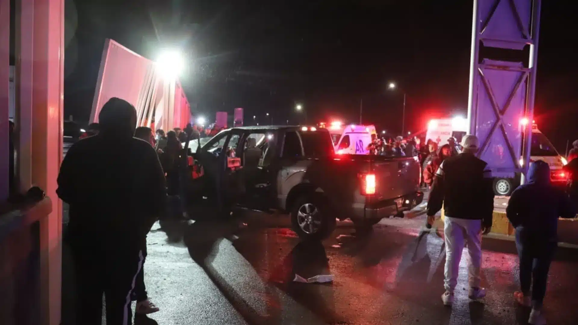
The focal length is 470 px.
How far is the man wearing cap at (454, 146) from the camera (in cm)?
914.1
